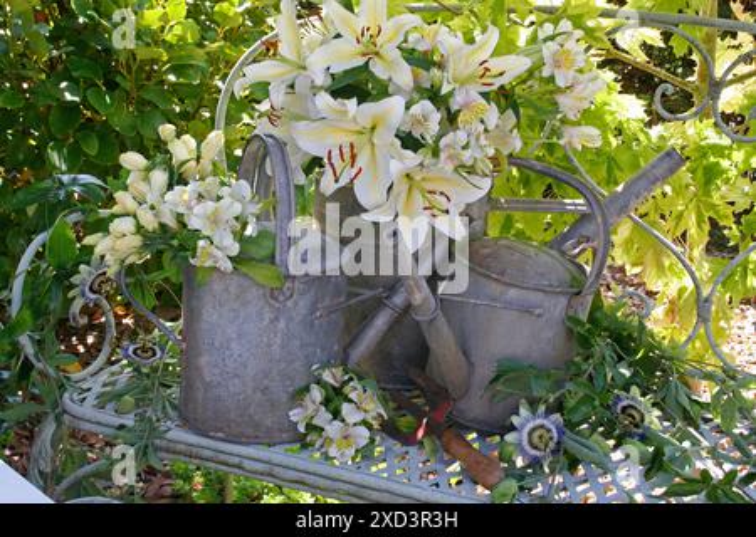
1. Distance, the surface at (x=587, y=383) to the flower arrangement in watering can near (x=224, y=284)?
1) 0.5m
2) 0.3m
1)
2. What is the distance between the watering can spout near (x=624, y=198) and the second galvanized watering can near (x=256, y=328), measured point to point?
1) 0.6m
2) 1.1m
1)
3. Estimate how far the surface at (x=299, y=321) lies from the surface at (x=214, y=222) in the physical scene. Roughly is fine.
0.2m
4. I want to know how far the second galvanized watering can near (x=256, y=328) is from the camera.
1) 2.0m
2) 1.1m
1)
5. What's the z-distance of the white lilies bouquet near (x=185, y=212) from the camera?
1) 3.4m
2) 1.1m
3) 0.7m
4) 2.0m
4)
6. Let me know the depth of the watering can spout near (x=624, y=198).
1) 3.9m
2) 1.2m
3) 2.2m
3)
